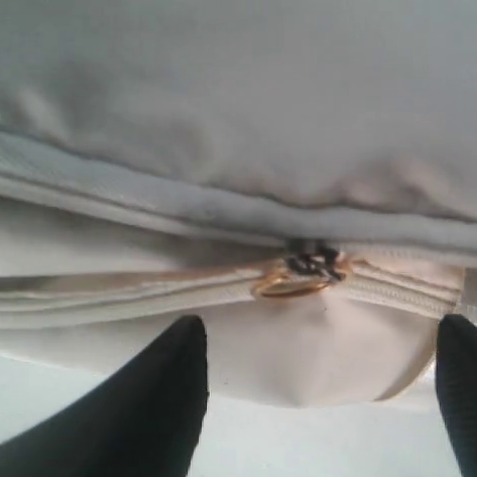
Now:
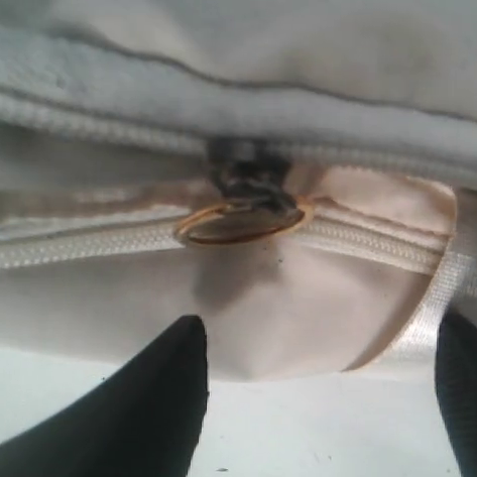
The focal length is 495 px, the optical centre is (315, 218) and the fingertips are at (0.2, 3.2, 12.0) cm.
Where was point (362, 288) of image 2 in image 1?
[391, 332]
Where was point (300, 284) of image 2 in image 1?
[340, 328]
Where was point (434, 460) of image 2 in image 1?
out of view
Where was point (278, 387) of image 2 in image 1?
[323, 417]
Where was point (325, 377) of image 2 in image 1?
[362, 407]
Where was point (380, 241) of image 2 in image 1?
[405, 294]
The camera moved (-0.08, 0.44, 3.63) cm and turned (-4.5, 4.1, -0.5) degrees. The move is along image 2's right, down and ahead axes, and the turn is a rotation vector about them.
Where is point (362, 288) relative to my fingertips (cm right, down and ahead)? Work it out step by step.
Same point in image 1: (391, 332)
Lens distortion: small, but the shift is too small to rely on once the turn is undone
Depth by eye ≈ 12.8 cm
Right of the camera = (x - centre x) * depth / focal length = (362 - 315) * 12.8 / 495 = 1.2 cm
Down from the camera = (y - centre y) * depth / focal length = (288 - 218) * 12.8 / 495 = 1.8 cm
From the fingertips = (right, down, depth) - fingertips = (1.2, 1.8, 12.8) - (0.2, 3.2, 12.0) = (1.0, -1.4, 0.8) cm
Would the fingertips close on that exact spot? maybe
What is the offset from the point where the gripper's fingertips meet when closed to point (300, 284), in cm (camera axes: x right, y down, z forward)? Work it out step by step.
Same point in image 1: (340, 328)
Lens distortion: small
With the camera's turn undone = (340, 328) rotated by (4.5, -4.1, 0.5) degrees = (304, 288)
Parallax in x = 304 - 300 = 4 px, too small to triangulate
Depth by eye ≈ 12.5 cm
Right of the camera = (x - centre x) * depth / focal length = (300 - 315) * 12.5 / 495 = -0.4 cm
Down from the camera = (y - centre y) * depth / focal length = (284 - 218) * 12.5 / 495 = 1.7 cm
From the fingertips = (right, down, depth) - fingertips = (-0.4, 1.7, 12.5) - (0.2, 3.2, 12.0) = (-0.6, -1.5, 0.5) cm
Would the fingertips close on that exact spot? maybe
